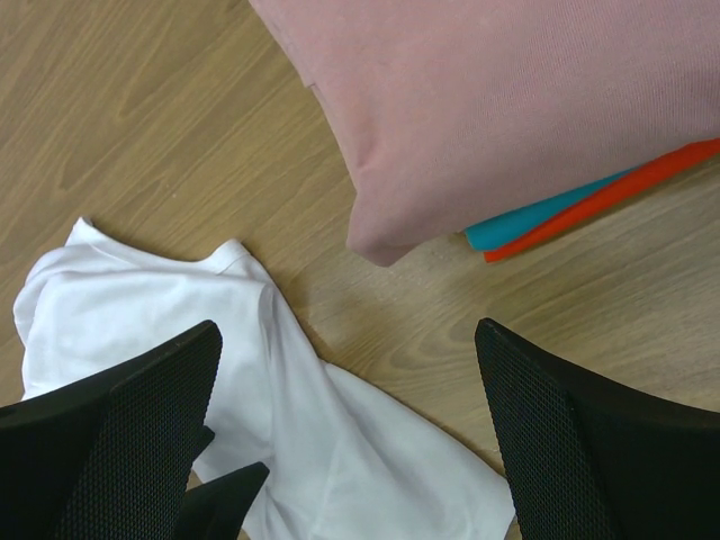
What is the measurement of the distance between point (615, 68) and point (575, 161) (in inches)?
1.19

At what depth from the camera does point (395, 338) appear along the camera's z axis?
0.874ft

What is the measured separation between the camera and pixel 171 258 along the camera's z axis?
13.79 inches

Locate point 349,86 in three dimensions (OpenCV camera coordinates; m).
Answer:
(-0.006, -0.077, 0.181)

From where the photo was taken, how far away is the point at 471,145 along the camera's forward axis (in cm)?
15.1

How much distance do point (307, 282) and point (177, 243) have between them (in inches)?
4.95

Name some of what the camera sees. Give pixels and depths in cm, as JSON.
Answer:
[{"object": "thin blue tee", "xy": [509, 227], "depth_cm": 19.0}, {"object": "red-orange tee", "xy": [613, 189], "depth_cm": 17.9}]

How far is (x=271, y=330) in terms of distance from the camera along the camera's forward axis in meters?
0.289

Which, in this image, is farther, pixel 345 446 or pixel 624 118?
pixel 345 446

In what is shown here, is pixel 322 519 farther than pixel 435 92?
Yes

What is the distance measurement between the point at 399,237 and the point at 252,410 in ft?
0.611

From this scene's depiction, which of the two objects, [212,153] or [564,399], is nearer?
[564,399]

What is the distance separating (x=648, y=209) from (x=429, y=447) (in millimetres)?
171

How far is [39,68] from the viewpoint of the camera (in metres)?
0.415

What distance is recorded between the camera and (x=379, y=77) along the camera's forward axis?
0.582ft

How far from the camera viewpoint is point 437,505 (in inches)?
10.14

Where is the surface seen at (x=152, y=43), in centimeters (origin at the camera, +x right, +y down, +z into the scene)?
(-16.6, -18.0, 34.4)

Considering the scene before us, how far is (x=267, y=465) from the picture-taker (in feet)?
0.969
